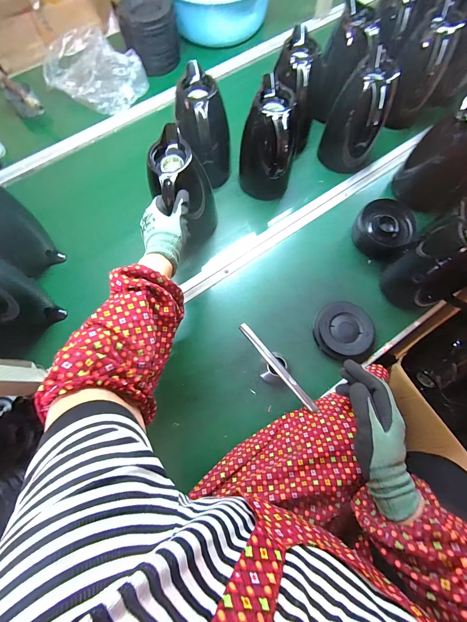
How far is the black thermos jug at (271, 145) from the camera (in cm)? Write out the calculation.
Opposite edges: (272, 73), (263, 201)
Actual span ≈ 28.5 cm
Span in pixels = √((272 - 263)² + (201 - 73)²) = 128 px
Focal length ≈ 260 px
Depth = focal length × actual span / span in pixels = 260 × 28.5 / 128 = 57.9 cm
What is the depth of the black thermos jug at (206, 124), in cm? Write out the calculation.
Opposite edges: (188, 61), (219, 187)
Actual span ≈ 28.9 cm
Span in pixels = √((219 - 188)² + (187 - 61)²) = 130 px
Depth = focal length × actual span / span in pixels = 260 × 28.9 / 130 = 57.8 cm
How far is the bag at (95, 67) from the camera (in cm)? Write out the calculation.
Opposite edges: (50, 45), (145, 94)
Actual span ≈ 30.6 cm
Span in pixels = √((145 - 50)² + (94 - 45)²) = 107 px
Depth = focal length × actual span / span in pixels = 260 × 30.6 / 107 = 74.4 cm
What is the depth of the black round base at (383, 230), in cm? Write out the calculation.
Opposite edges: (351, 231), (416, 230)
Actual span ≈ 15.0 cm
Span in pixels = √((416 - 351)² + (231 - 230)²) = 65 px
Depth = focal length × actual span / span in pixels = 260 × 15.0 / 65 = 60.0 cm
